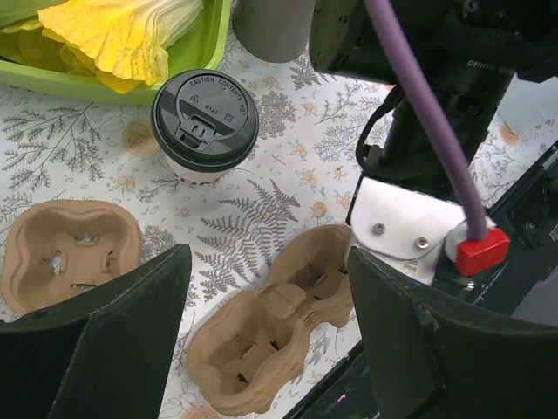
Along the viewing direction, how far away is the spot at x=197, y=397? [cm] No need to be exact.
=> about 34 cm
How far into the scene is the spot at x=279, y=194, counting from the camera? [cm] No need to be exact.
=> about 41 cm
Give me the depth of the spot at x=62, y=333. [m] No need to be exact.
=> about 0.06 m
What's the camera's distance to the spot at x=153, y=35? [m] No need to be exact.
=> about 0.31 m
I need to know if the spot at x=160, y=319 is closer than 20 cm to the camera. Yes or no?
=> yes
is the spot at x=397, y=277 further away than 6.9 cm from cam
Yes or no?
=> yes
